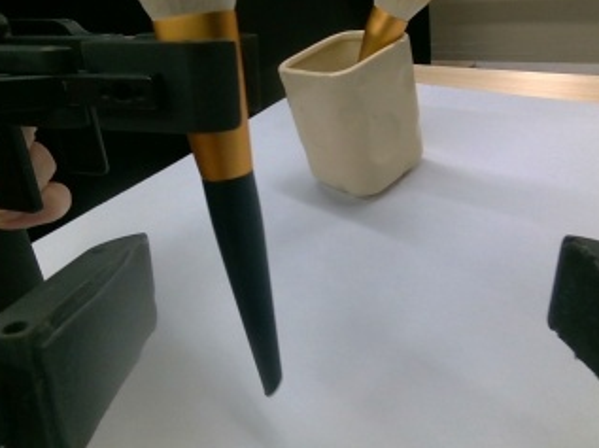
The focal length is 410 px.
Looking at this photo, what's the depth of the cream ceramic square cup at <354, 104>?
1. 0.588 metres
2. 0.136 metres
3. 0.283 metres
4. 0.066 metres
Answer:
3. 0.283 metres
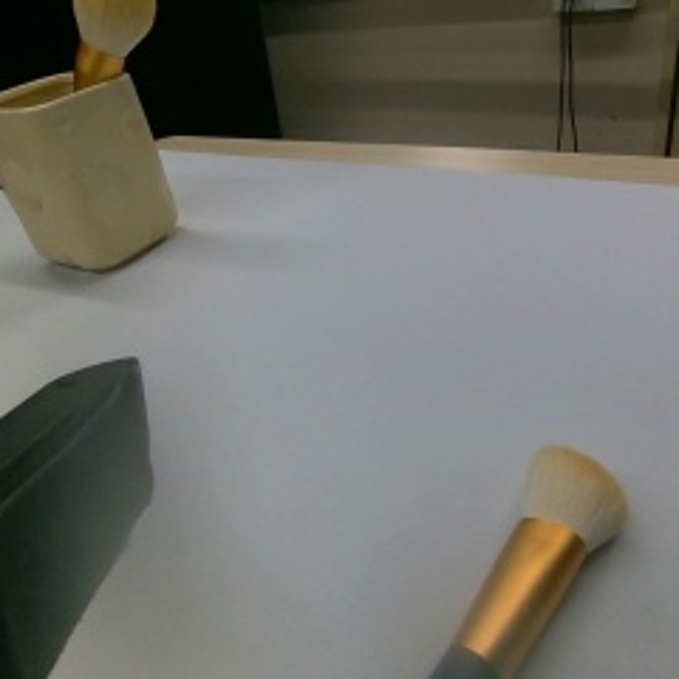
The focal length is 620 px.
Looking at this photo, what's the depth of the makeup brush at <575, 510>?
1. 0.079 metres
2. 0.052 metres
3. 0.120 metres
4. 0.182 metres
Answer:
4. 0.182 metres
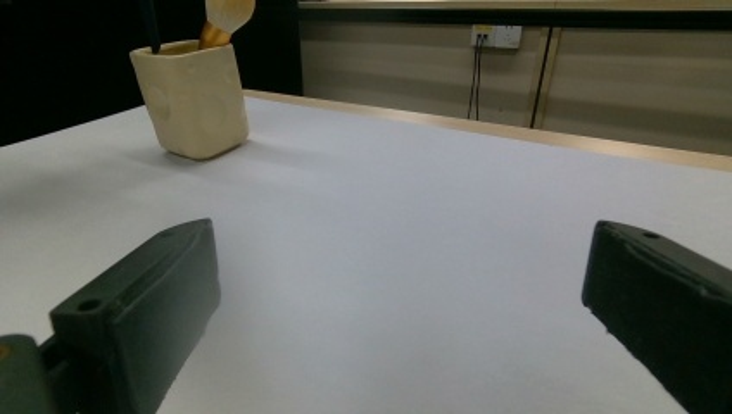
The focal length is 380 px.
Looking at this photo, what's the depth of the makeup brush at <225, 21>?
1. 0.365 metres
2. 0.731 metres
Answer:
1. 0.365 metres
